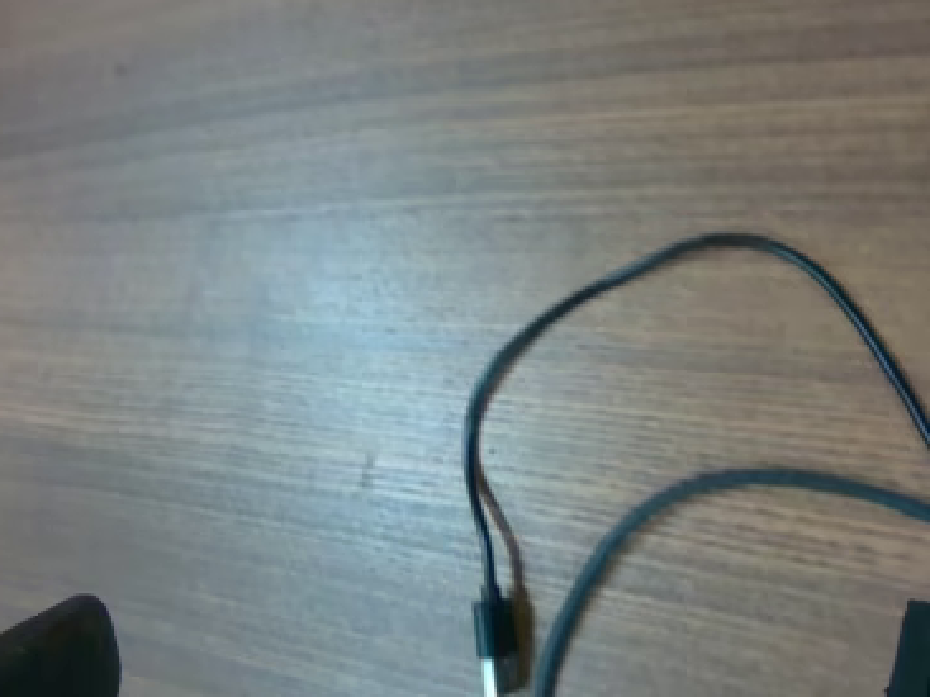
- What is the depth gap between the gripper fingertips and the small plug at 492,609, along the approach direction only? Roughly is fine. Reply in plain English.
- Depth-wise, along the approach, the small plug at 492,609 lies in front of the fingers by 12 centimeters.
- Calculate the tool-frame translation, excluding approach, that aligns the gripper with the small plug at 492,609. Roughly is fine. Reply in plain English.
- The in-plane displacement from the gripper axis to the small plug at 492,609 amounts to 1 centimeter to the left and 11 centimeters down.
